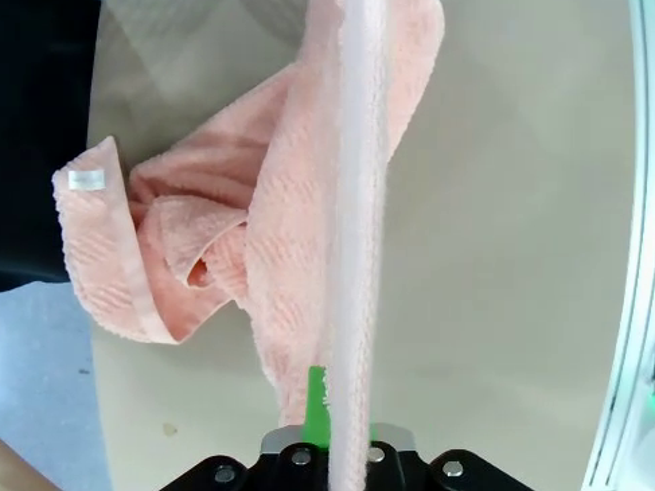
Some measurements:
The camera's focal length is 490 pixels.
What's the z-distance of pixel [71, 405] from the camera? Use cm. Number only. 161.5
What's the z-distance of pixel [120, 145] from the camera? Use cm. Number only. 50.8
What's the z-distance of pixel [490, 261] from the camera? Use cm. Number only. 46.3
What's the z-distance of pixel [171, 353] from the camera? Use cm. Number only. 52.5
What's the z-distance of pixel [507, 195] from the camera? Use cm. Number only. 45.3
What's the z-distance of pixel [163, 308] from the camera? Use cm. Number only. 44.3
